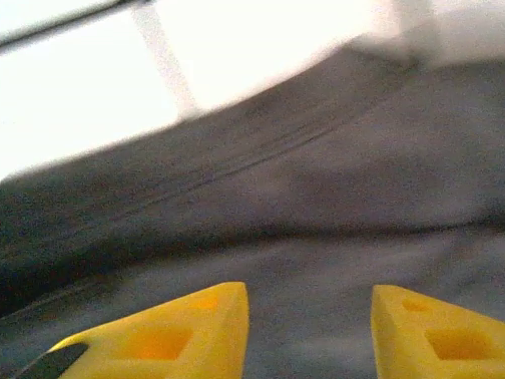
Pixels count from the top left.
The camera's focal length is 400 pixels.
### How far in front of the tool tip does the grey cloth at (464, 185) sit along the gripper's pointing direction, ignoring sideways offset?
Roughly 9.3 cm ahead of the tips.

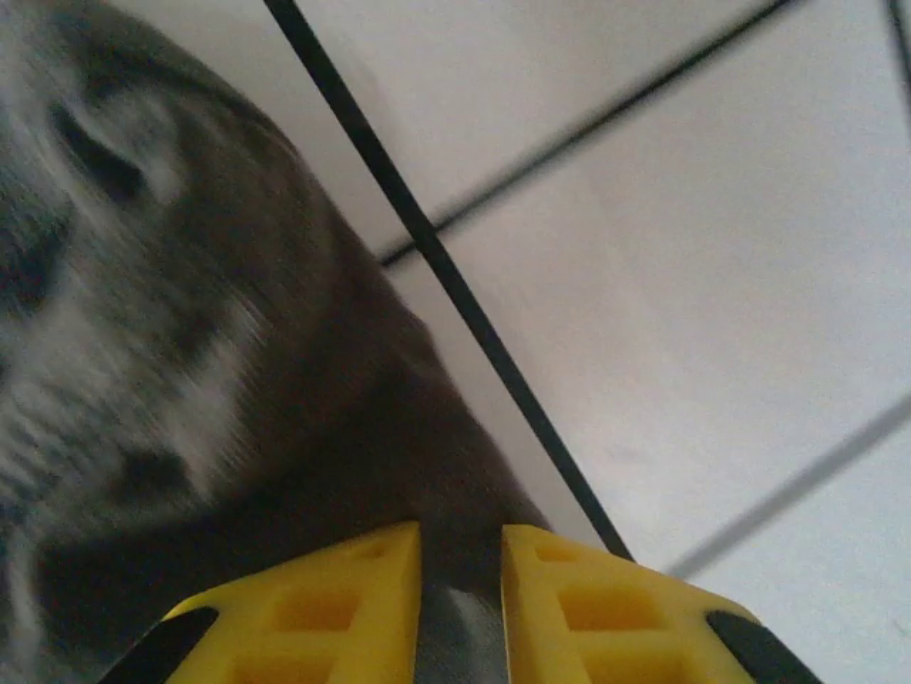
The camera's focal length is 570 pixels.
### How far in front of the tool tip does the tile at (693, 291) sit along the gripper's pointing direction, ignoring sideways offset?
Roughly 3.9 cm ahead of the tips.

